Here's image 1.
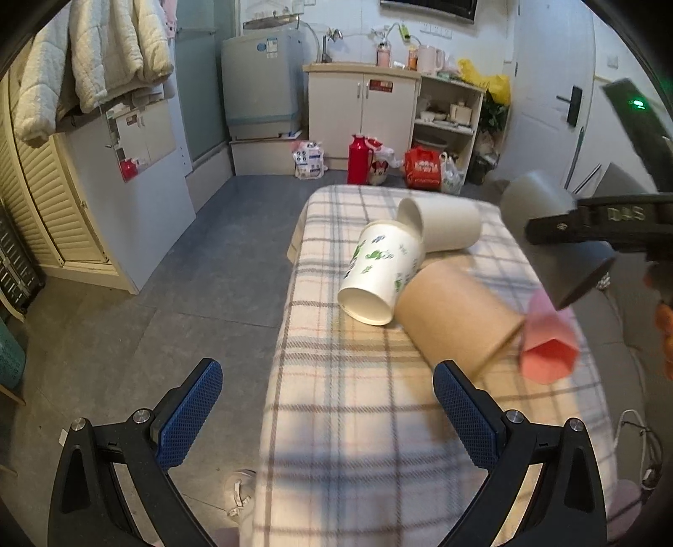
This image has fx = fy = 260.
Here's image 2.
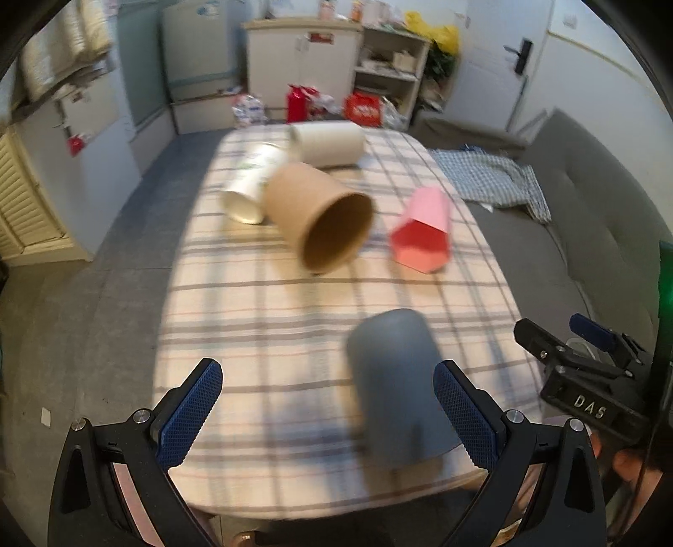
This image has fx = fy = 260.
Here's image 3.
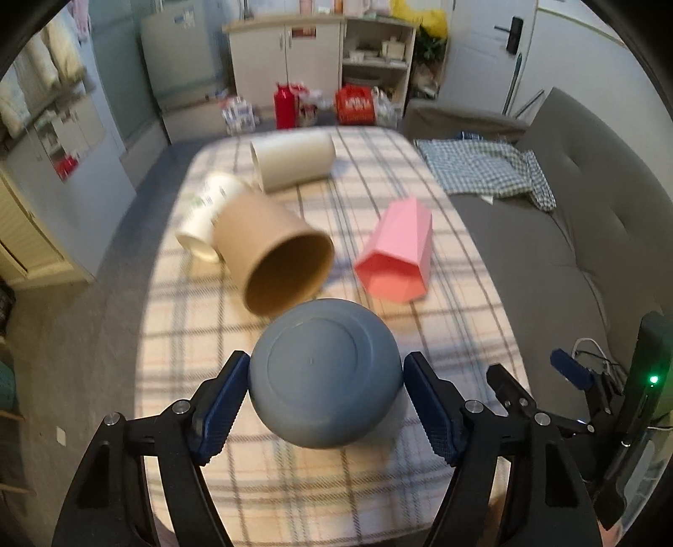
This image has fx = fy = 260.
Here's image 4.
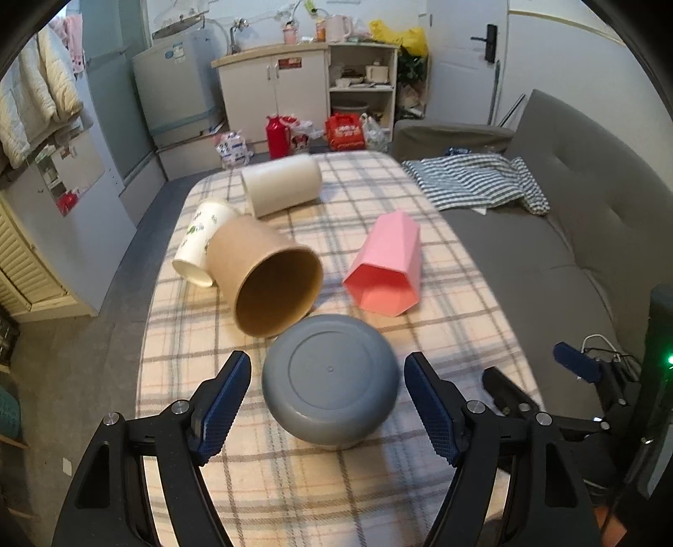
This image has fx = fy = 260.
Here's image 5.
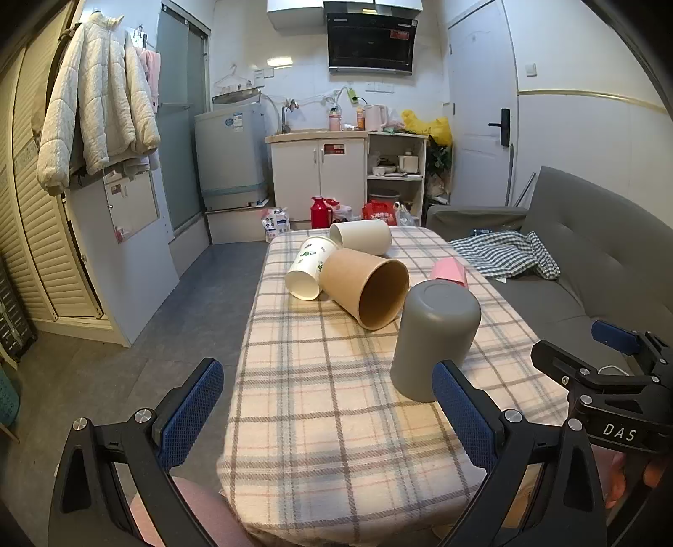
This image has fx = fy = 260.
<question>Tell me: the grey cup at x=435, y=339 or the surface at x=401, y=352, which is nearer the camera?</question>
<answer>The grey cup at x=435, y=339 is closer to the camera.</answer>
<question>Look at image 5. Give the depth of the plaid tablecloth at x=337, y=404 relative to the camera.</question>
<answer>I'd estimate 0.229 metres.</answer>
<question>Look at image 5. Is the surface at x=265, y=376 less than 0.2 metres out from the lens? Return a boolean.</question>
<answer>False</answer>
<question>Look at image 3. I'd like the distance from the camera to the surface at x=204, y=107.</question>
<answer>1.283 metres.</answer>
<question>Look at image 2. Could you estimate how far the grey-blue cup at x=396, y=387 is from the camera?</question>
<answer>Depth: 0.144 metres.</answer>
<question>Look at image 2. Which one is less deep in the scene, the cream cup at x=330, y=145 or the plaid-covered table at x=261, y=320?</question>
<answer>The plaid-covered table is in front.</answer>
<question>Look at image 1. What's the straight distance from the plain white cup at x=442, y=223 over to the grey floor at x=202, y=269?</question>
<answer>roughly 1.034 metres</answer>
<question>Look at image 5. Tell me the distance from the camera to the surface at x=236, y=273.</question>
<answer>Roughly 1.544 metres.</answer>
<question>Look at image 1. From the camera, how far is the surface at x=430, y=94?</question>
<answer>The camera is 1.383 metres from the surface at x=430, y=94.</answer>
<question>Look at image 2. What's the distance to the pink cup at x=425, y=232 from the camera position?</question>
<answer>That's 0.238 metres.</answer>
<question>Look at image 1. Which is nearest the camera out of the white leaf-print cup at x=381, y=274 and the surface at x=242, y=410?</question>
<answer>I'd say the white leaf-print cup at x=381, y=274.</answer>
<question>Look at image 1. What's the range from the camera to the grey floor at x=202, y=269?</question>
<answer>Somewhere near 1.049 metres.</answer>
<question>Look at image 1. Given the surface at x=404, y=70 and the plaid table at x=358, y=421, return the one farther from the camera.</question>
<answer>The surface at x=404, y=70, by depth.</answer>
